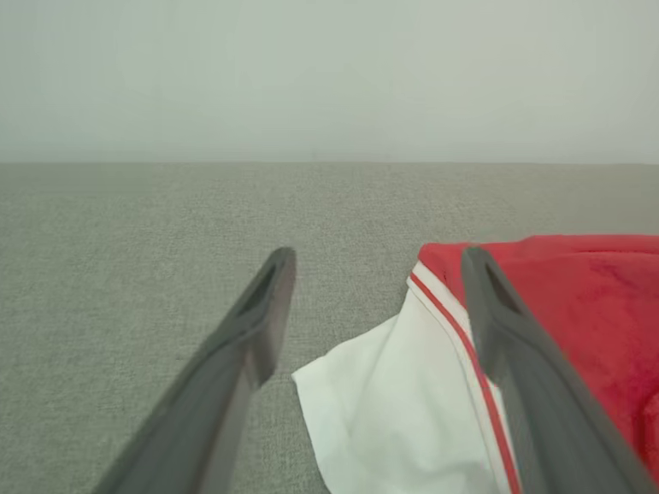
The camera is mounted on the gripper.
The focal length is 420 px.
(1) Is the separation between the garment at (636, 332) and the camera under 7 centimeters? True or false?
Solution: false
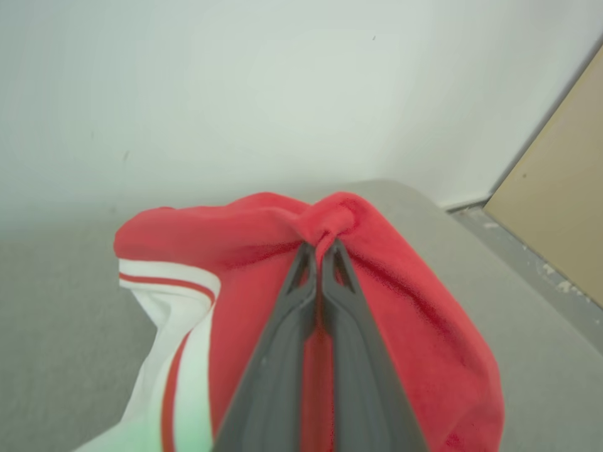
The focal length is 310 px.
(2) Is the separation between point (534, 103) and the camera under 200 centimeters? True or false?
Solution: true
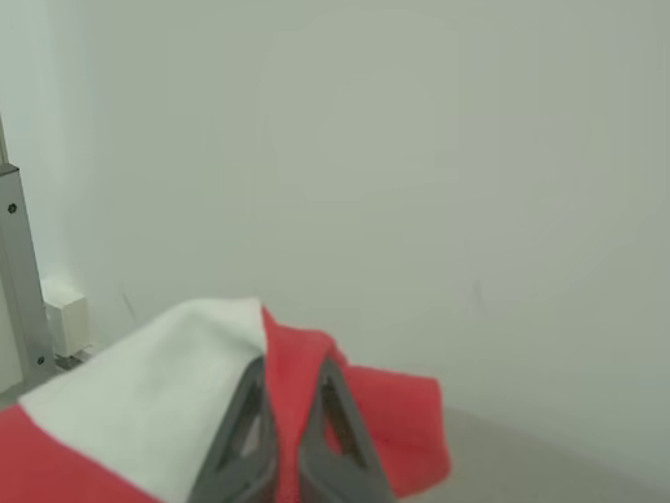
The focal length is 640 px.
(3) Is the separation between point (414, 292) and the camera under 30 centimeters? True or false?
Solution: false
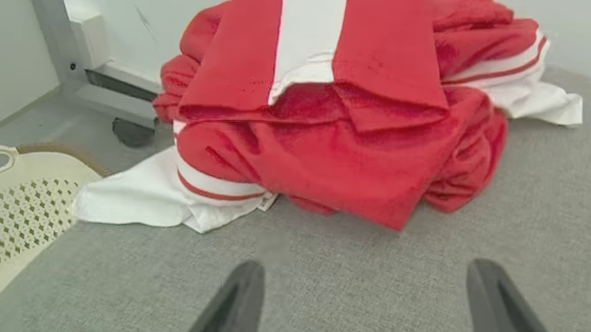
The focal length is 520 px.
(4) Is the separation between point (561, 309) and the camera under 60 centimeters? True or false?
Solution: true
